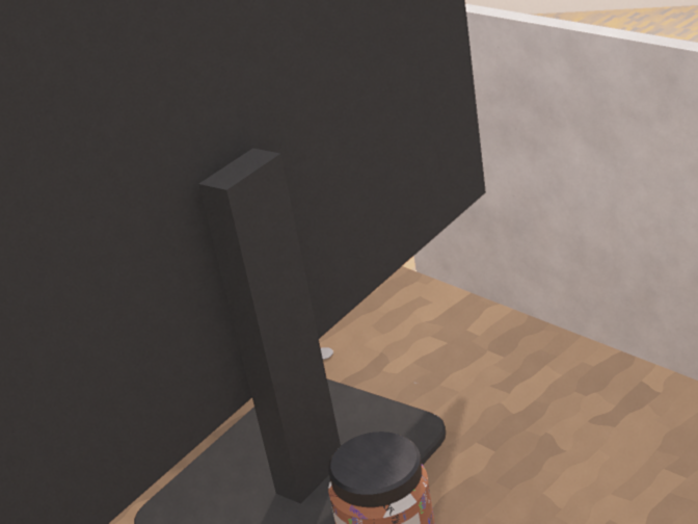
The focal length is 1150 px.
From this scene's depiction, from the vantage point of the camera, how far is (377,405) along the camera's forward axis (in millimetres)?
961

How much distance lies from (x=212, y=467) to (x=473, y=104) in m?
0.384

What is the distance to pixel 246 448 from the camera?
940mm

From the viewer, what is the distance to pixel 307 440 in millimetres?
864

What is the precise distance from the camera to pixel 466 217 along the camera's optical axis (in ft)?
4.906

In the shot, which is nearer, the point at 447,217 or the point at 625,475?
the point at 625,475

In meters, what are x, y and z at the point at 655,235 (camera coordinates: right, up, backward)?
(0.342, 0.029, -1.271)

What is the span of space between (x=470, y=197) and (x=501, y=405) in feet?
0.652

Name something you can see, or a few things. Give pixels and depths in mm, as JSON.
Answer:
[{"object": "jar", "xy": [379, 481], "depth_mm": 714}]

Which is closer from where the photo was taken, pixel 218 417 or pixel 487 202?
pixel 218 417

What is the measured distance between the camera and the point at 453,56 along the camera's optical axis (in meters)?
0.968

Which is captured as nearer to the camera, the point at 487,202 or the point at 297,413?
the point at 297,413

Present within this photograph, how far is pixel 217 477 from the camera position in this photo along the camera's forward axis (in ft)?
3.000

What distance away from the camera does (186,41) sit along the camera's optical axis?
0.720 metres

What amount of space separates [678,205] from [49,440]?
30.46 inches

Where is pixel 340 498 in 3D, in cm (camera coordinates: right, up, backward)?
(-0.6, -14.9, -72.6)

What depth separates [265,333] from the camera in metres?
0.797

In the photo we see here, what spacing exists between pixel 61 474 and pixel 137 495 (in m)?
0.072
